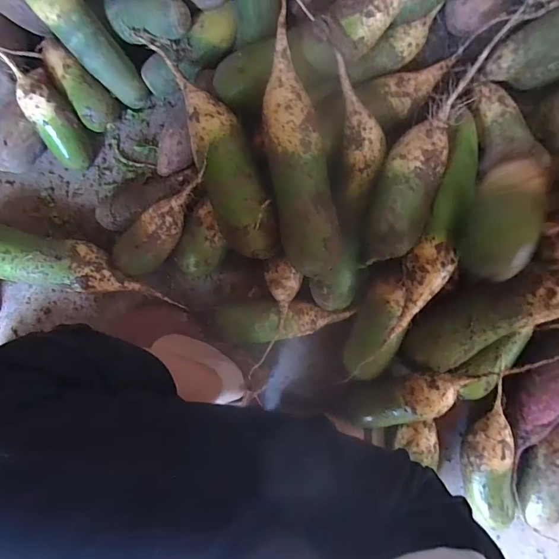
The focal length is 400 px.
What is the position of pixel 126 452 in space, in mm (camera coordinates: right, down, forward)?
(-118, 133, 311)

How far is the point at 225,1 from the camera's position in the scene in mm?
520

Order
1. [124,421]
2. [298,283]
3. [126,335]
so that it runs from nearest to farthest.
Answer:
[124,421]
[298,283]
[126,335]

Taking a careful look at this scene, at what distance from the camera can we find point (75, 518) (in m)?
0.275

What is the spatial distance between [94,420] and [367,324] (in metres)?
0.356

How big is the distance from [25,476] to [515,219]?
46.1 cm

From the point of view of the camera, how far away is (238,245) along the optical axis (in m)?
0.481

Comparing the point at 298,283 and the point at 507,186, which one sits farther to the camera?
the point at 298,283

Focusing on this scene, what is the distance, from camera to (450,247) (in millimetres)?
465

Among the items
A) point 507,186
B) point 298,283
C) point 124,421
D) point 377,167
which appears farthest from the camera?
point 298,283

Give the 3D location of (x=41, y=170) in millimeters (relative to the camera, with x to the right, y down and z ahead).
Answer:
(-363, -167, 617)

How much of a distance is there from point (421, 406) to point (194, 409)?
0.295 m

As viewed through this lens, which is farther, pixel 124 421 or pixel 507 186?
pixel 507 186

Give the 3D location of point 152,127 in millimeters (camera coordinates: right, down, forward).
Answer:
(-191, -228, 608)

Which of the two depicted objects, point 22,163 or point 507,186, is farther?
point 22,163

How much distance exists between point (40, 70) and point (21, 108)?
7.3 cm

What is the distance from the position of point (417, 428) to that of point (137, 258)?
444 millimetres

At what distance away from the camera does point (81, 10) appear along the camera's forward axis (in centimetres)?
49.8

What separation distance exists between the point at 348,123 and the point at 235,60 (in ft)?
0.507

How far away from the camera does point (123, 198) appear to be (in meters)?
0.563

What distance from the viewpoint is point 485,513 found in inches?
21.57

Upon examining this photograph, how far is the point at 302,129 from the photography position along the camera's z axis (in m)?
0.437

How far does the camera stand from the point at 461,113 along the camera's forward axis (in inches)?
17.13
